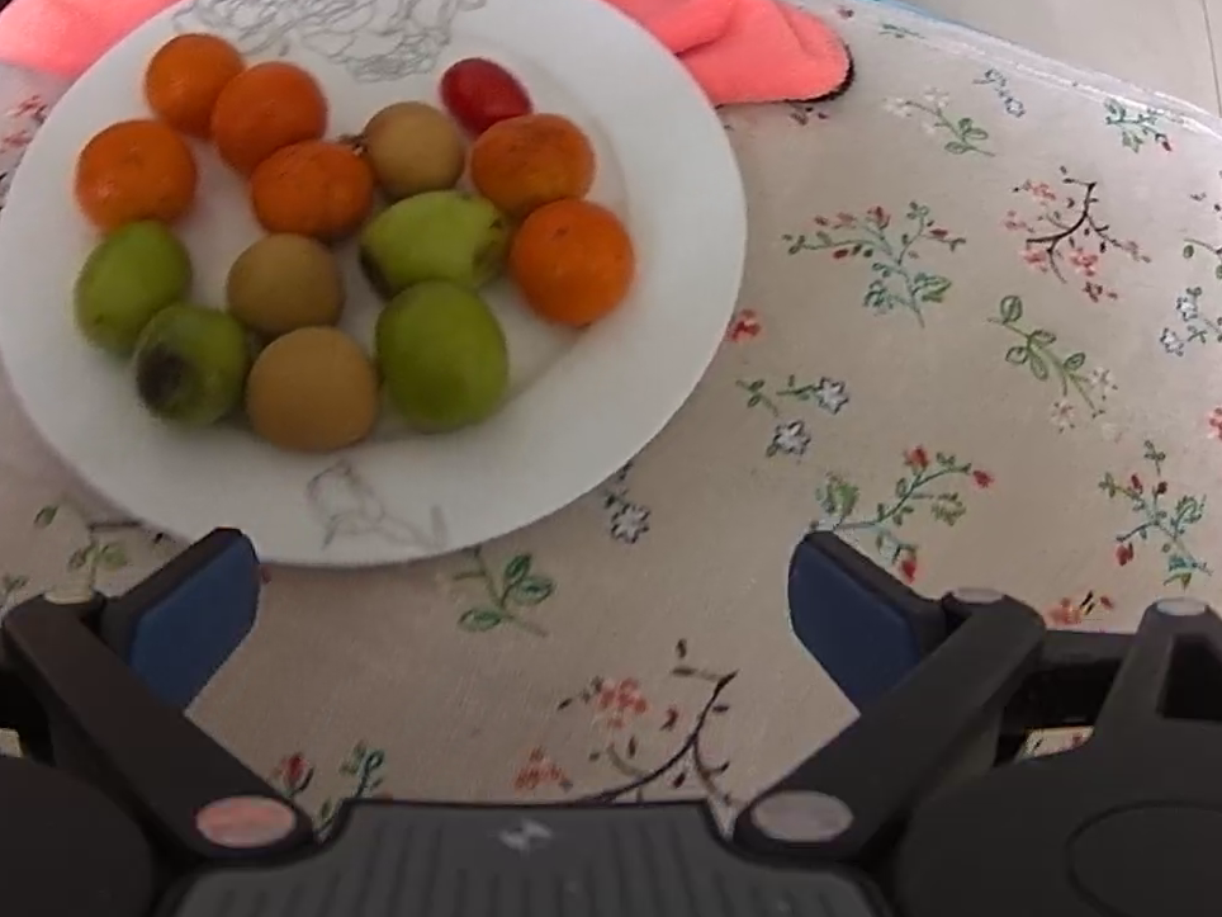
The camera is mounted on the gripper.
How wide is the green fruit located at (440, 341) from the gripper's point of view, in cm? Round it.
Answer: 3 centimetres
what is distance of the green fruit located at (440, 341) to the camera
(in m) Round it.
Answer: 0.21 metres
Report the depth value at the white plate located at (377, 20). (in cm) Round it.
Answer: 29 centimetres
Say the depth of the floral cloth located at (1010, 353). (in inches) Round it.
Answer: 10 inches
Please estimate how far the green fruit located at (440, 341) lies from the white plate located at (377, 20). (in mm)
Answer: 134 millimetres
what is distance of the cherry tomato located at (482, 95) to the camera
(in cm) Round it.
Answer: 26 centimetres
